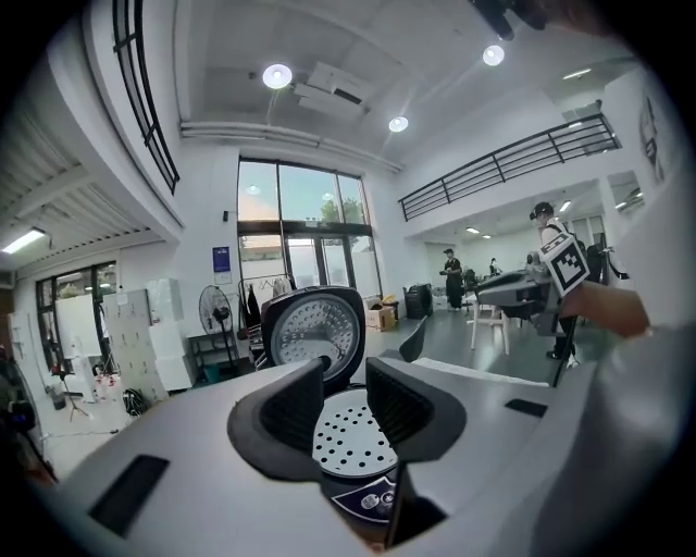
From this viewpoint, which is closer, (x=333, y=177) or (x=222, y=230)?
(x=222, y=230)

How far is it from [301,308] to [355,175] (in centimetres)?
554.4

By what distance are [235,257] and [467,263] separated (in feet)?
24.411

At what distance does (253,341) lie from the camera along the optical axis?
101.57 inches

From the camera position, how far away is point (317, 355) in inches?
15.91

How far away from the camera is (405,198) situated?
4970 mm

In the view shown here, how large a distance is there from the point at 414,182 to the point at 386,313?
4279 mm

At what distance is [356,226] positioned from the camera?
4.460 m

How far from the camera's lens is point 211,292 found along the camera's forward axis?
2.378 meters

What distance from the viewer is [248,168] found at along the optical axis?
10.249 feet

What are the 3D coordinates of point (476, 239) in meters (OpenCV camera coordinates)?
(5.071, -1.499, 5.149)

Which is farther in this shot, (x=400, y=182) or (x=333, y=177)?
(x=400, y=182)

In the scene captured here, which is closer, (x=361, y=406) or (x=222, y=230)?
(x=361, y=406)

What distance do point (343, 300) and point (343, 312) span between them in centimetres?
3.4

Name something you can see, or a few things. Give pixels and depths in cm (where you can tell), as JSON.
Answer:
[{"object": "tray", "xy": [349, 438]}, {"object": "raised lid", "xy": [317, 330], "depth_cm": 40.3}]

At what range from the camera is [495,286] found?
244 mm

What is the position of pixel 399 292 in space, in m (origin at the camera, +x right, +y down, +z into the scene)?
(1.671, 0.384, 4.720)

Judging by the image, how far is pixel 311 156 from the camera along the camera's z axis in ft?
11.919
